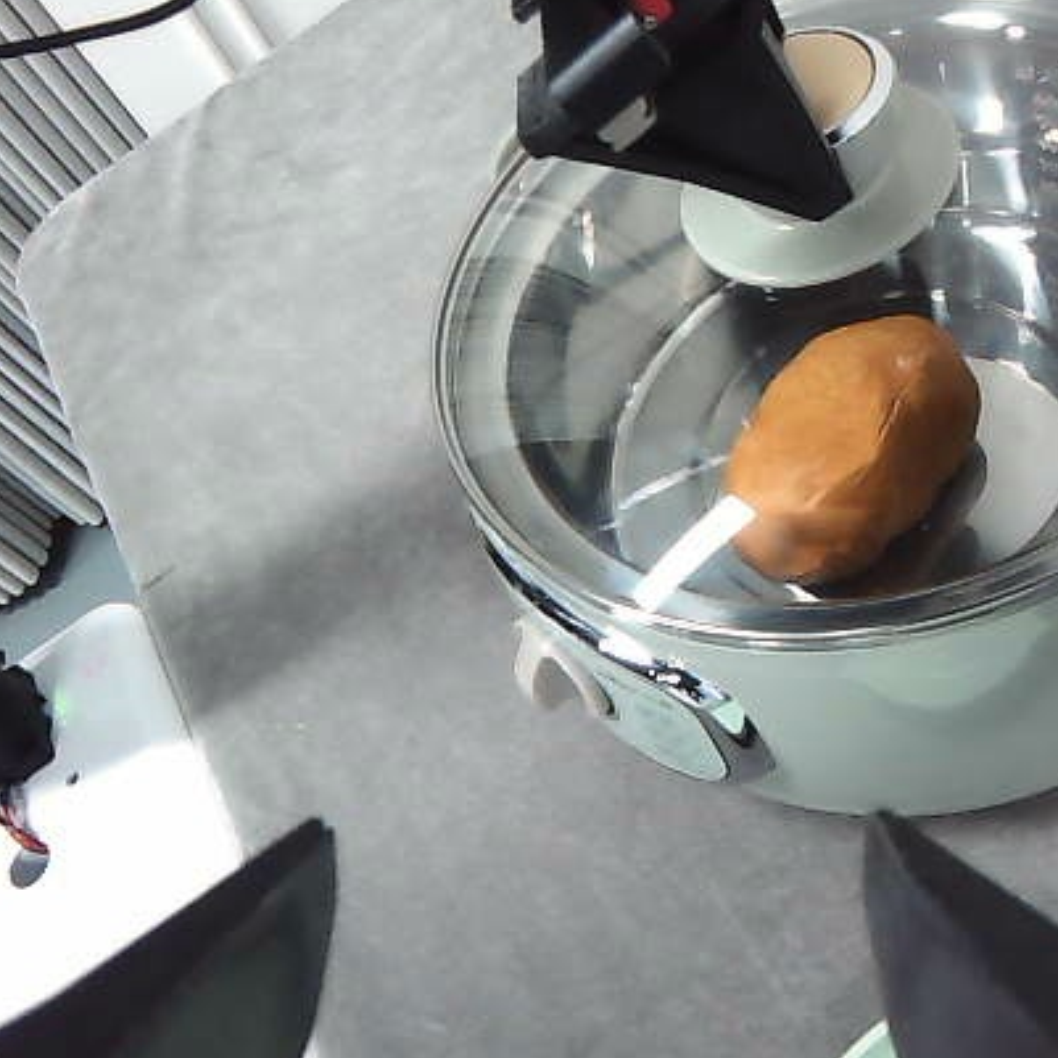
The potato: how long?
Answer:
Roughly 90 mm at its longest.
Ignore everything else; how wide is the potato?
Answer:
I'd say 60 mm.
